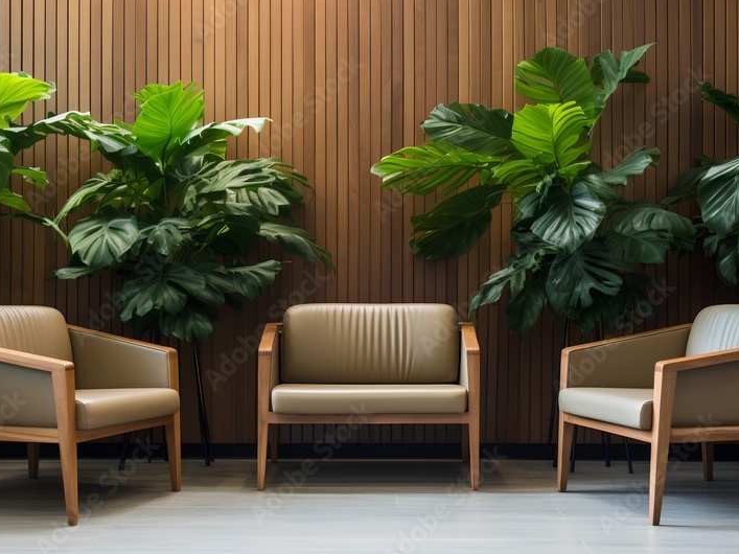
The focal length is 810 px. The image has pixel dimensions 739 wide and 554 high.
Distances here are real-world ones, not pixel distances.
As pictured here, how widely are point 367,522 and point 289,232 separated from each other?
1.62 meters

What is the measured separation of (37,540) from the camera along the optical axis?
2915 millimetres

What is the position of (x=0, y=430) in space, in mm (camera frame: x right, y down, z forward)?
(-1492, 619, 3280)

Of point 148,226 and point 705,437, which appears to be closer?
point 705,437

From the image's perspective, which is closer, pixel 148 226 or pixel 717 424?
pixel 717 424

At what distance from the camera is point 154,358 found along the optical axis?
3.86 meters

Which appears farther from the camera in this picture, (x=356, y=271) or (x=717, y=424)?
(x=356, y=271)

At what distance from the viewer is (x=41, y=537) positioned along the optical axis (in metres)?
2.96

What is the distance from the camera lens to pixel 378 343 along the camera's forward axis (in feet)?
14.2

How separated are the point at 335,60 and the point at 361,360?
172 centimetres

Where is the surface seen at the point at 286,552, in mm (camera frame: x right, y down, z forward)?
(-284, 947, 2802)

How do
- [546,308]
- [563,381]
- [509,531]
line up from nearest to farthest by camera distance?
[509,531] < [563,381] < [546,308]

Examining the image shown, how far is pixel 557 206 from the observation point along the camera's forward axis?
12.6 ft

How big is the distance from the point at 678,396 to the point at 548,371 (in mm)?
1440

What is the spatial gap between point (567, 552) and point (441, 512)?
26.1 inches

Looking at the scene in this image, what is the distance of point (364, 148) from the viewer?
4666 millimetres

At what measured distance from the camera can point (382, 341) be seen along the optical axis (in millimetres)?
4320

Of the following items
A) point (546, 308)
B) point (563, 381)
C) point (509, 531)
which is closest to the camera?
point (509, 531)

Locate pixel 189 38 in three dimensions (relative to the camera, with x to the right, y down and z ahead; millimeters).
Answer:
(-1032, -1371, 4649)

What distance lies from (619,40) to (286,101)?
1934mm

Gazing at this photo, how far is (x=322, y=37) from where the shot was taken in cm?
465

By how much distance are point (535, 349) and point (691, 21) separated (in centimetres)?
207

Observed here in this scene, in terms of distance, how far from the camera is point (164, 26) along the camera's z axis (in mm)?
4651
